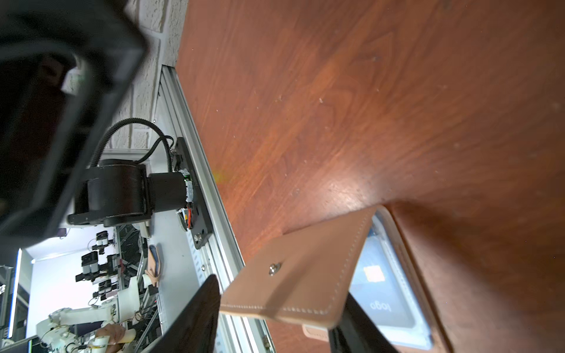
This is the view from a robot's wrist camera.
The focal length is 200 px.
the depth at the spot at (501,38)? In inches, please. About 3.3 inches.
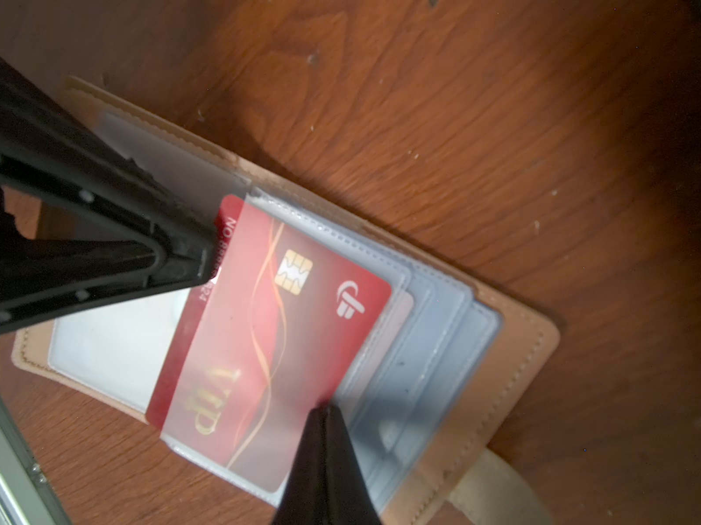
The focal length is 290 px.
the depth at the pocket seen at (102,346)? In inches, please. About 3.9 inches.
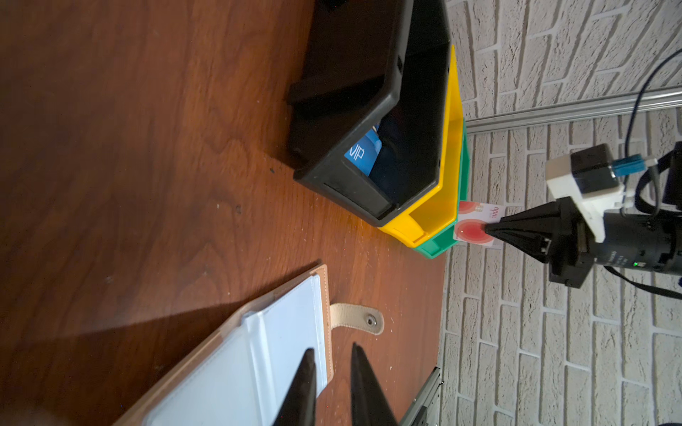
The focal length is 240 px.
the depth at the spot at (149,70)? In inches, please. About 4.0 inches.
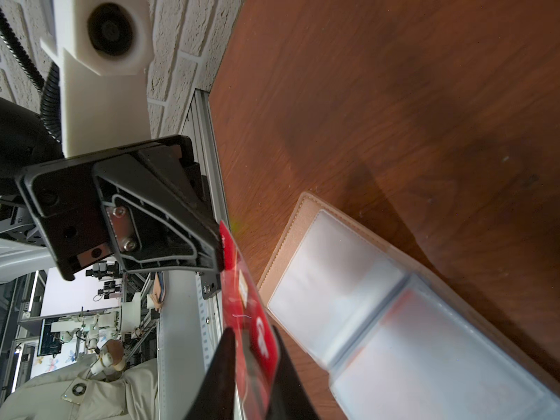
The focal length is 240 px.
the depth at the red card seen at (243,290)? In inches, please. About 3.8 inches.
